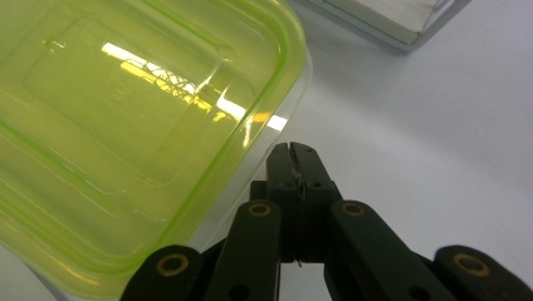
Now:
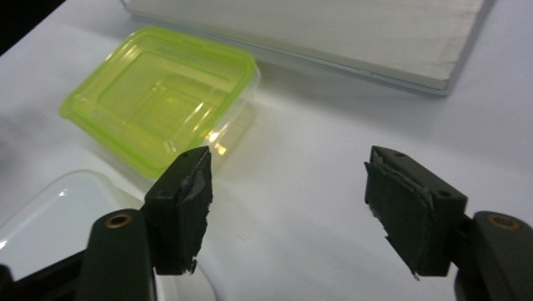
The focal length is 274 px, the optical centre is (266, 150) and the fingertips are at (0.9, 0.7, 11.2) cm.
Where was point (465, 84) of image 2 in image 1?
[433, 39]
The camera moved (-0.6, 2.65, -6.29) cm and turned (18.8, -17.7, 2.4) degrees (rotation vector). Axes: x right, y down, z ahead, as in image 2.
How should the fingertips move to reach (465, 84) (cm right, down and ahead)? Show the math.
Match in image 1: (433, 39)
Lens distortion: small
Without the rotation = (433, 39) rotated by (-18.8, 17.7, -2.4) degrees = (552, 109)
Shift in x = 552 - 465 = 87 px
Pixels from centre = 552 - 266 = 286 px
Depth = (focal length * move right - pixels from centre * move ahead) / shift = (274 * (-0.6) - 286 * (-6.29)) / 87 = (-164.4 - (-1798.94)) / 87 = 1634.54 / 87 = 18.8 cm
Right of the camera ≈ 13.8 cm
Down from the camera ≈ -4.6 cm
From the fingertips = (right, down, depth) - fingertips = (13.8, -4.6, 18.8) - (0.9, 0.7, 11.2) = (12.9, -5.3, 7.6) cm
Between the fingers? no
